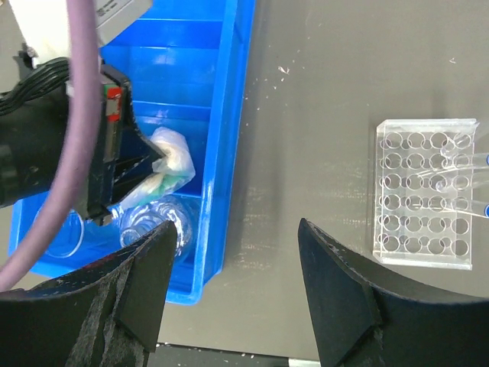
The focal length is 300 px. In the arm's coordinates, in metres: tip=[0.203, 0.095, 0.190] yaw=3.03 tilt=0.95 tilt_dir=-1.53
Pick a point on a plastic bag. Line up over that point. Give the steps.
Plastic bag: at (173, 170)
Where the gripper would land: (273, 215)
Gap right in the picture ~ -0.083 m
Gap up in the picture ~ 0.042 m
Picture right, in the arm's axes = (cos(yaw), sin(yaw)) = (cos(3.03), sin(3.03)) = (-0.994, 0.111)
Picture up, in the arm's axes = (-sin(yaw), cos(yaw)) = (-0.111, -0.994)
Move = gap right * picture right + gap up * picture up = -0.083 * (-0.994, 0.111) + 0.042 * (-0.111, -0.994) = (0.078, -0.051) m
Target = tip + move = (0.203, 0.095) + (0.078, -0.051) = (0.281, 0.044) m
Distance to move = sqrt(0.078**2 + (-0.051)**2) = 0.093 m
Lined up to begin with (within 0.02 m)? 0.093 >= 0.02, so no
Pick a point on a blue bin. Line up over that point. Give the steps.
Blue bin: at (182, 55)
Where the gripper would land: (273, 215)
Gap right in the picture ~ -0.103 m
Gap up in the picture ~ 0.183 m
Picture right, in the arm's axes = (cos(yaw), sin(yaw)) = (cos(3.03), sin(3.03)) = (-0.994, 0.111)
Picture up, in the arm's axes = (-sin(yaw), cos(yaw)) = (-0.111, -0.994)
Move = gap right * picture right + gap up * picture up = -0.103 * (-0.994, 0.111) + 0.183 * (-0.111, -0.994) = (0.082, -0.193) m
Target = tip + move = (0.203, 0.095) + (0.082, -0.193) = (0.285, -0.098) m
Distance to move = sqrt(0.082**2 + (-0.193)**2) = 0.210 m
Lined up to begin with (within 0.02 m)? 0.210 >= 0.02, so no
